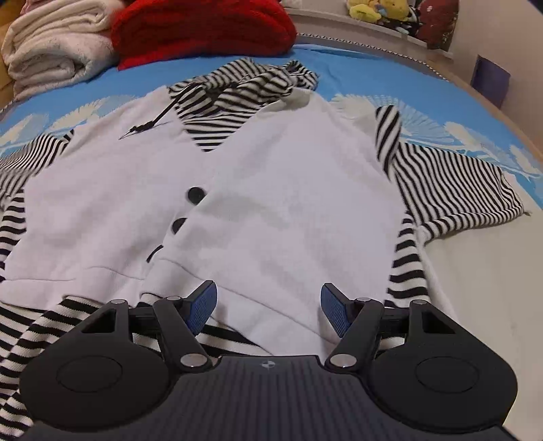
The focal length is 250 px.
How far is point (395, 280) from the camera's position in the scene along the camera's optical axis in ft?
0.653

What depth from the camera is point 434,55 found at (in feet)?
3.095

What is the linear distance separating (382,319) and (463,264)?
0.212m

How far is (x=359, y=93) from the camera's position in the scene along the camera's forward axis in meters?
0.500

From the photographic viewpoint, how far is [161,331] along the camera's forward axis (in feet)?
0.225

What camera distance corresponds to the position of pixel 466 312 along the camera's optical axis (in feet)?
0.591

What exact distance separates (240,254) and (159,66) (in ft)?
2.373

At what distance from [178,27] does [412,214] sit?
780 mm

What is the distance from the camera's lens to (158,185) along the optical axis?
0.257 meters

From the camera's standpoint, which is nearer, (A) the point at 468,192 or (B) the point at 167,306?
(B) the point at 167,306

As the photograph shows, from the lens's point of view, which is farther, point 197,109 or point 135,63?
point 135,63

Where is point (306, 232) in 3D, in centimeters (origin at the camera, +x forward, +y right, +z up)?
(22.9, 3.1, -0.4)

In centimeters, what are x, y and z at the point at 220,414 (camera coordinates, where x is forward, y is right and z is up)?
(4.0, -1.0, -3.7)

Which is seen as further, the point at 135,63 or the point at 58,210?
the point at 135,63

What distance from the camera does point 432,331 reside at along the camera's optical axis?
0.231 feet

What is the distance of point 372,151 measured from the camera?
320 mm

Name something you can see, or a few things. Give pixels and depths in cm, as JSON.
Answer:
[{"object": "blue patterned sheet", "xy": [356, 78], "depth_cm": 58.3}, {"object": "red knit", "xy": [203, 26], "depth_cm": 55.0}, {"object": "small white buttoned garment", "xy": [271, 203], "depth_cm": 24.8}]

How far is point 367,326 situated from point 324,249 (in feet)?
0.482
